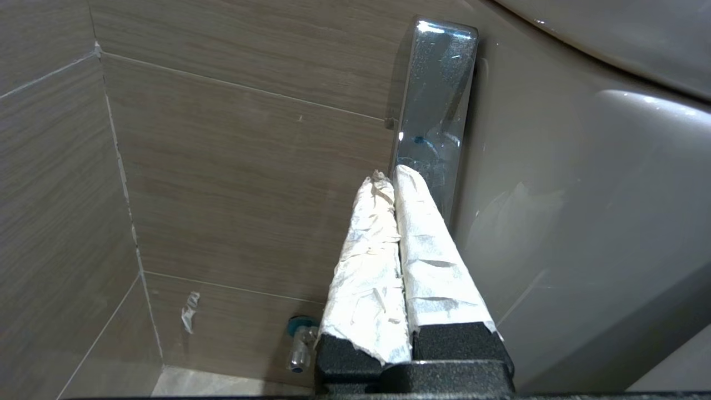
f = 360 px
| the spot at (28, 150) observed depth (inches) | 13.4 |
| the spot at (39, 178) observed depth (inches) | 14.1 |
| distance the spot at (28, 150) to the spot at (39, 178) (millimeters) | 32 |
